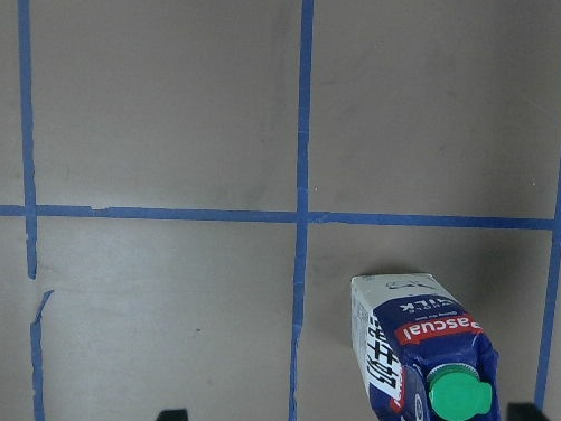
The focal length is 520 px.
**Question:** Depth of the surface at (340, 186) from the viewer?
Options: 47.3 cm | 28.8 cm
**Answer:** 47.3 cm

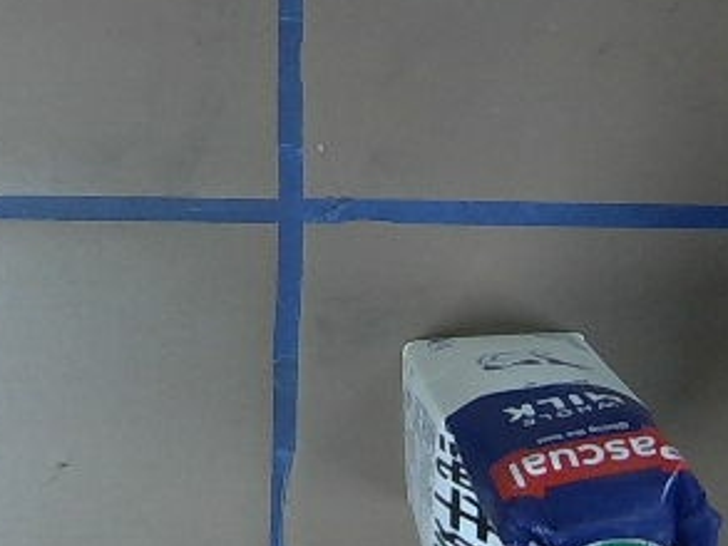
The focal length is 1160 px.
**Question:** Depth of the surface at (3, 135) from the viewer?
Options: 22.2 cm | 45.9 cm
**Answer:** 45.9 cm

